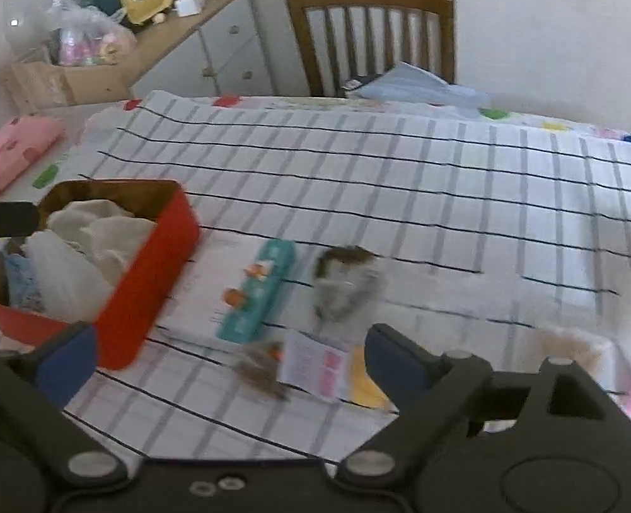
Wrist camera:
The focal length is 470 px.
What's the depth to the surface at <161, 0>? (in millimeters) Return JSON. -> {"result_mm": 992}
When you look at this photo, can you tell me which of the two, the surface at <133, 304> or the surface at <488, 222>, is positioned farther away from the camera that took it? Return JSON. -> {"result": "surface at <488, 222>"}
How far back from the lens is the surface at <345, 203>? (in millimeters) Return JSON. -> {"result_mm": 476}
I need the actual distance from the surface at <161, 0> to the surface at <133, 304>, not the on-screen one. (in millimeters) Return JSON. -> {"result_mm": 944}
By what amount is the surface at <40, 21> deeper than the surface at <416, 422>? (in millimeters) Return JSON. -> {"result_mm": 667}
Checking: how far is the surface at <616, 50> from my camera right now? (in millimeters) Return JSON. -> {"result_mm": 965}
